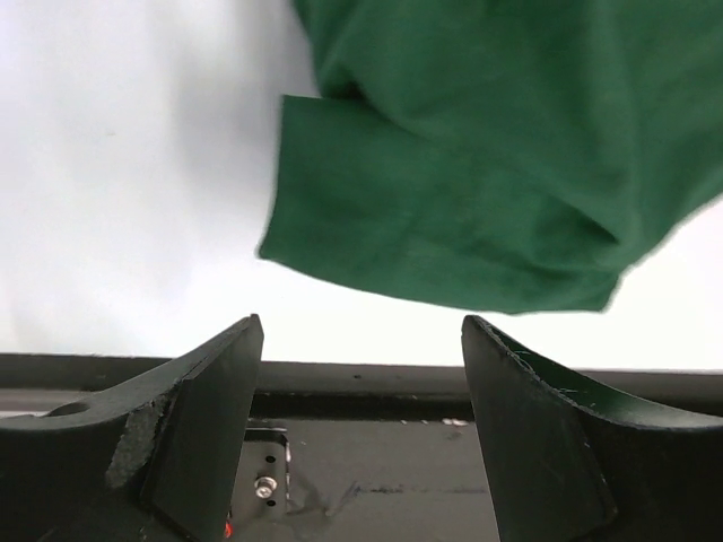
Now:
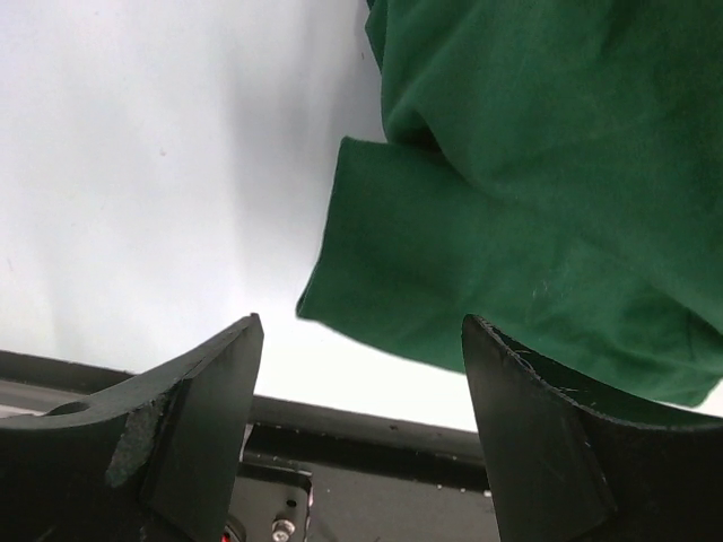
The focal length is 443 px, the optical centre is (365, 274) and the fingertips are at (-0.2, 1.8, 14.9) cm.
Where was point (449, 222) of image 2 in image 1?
[381, 160]
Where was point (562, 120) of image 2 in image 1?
[461, 65]
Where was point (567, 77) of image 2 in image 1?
[462, 30]
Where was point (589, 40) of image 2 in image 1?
out of view
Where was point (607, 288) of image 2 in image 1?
[518, 210]
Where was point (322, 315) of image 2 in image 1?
[281, 253]
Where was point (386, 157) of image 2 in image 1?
[321, 110]
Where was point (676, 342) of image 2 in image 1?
[576, 247]
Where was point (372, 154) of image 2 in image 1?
[309, 108]
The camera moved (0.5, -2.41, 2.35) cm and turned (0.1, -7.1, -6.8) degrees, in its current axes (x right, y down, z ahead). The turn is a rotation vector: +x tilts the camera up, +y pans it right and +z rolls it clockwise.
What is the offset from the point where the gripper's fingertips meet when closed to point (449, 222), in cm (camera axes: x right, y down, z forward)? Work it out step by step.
Same point in image 1: (381, 160)
Lens distortion: small
With the camera's turn undone = (381, 160) rotated by (-0.1, 7.1, 6.8) degrees = (450, 165)
Parallax in y = 165 − 222 = -57 px
Pixels from centre = 165 − 274 = -109 px
Depth = (focal length × move down − pixels from centre × move ahead) ÷ parallax = (443 × (-2.41) − (-109) × 2.35) ÷ (-57) = (-1067.63 − (-256.15)) ÷ (-57) = -811.48 ÷ (-57) = 14.2 cm
Right of the camera = (x − centre x) × depth ÷ focal length = (449 − 365) × 14.2 ÷ 443 = 2.7 cm
Down from the camera = (y − centre y) × depth ÷ focal length = (222 − 274) × 14.2 ÷ 443 = -1.7 cm
Offset = (right, down, depth) − fingertips = (2.7, -1.7, 14.2) − (-0.2, 1.8, 14.9) = (2.9, -3.5, -0.7) cm
If I closed now, would that point be between the fingertips? no
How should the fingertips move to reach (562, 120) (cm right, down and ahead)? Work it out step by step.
Same point in image 1: (461, 65)
Lens distortion: small
With the camera's turn undone = (461, 65) rotated by (-0.1, 7.1, 6.8) degrees = (546, 74)
Parallax in y = 74 − 120 = -46 px
Pixels from centre = 74 − 274 = -200 px
Depth = (focal length × move down − pixels from centre × move ahead) ÷ parallax = (443 × (-2.41) − (-200) × 2.35) ÷ (-46) = (-1067.63 − (-470)) ÷ (-46) = -597.63 ÷ (-46) = 13.0 cm
Right of the camera = (x − centre x) × depth ÷ focal length = (562 − 365) × 13.0 ÷ 443 = 5.8 cm
Down from the camera = (y − centre y) × depth ÷ focal length = (120 − 274) × 13.0 ÷ 443 = -4.5 cm
Offset = (right, down, depth) − fingertips = (5.8, -4.5, 13.0) − (-0.2, 1.8, 14.9) = (6.0, -6.3, -1.9) cm
If I closed now, would that point be between the fingertips? no
